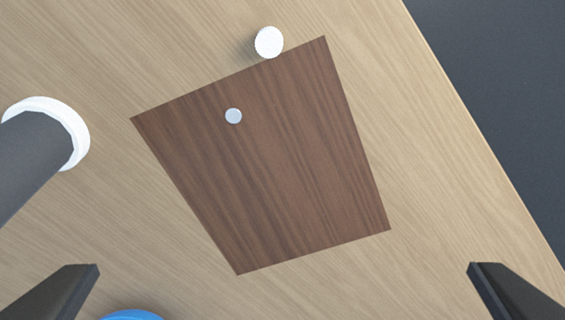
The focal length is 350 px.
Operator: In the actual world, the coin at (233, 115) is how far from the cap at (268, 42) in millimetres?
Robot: 98
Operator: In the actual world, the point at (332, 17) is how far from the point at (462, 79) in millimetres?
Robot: 1075
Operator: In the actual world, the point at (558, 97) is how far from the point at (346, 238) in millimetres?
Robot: 1244
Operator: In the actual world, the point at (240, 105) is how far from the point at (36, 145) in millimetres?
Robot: 210
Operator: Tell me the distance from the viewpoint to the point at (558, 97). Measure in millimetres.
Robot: 1277
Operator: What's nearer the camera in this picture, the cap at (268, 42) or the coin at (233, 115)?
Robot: cap
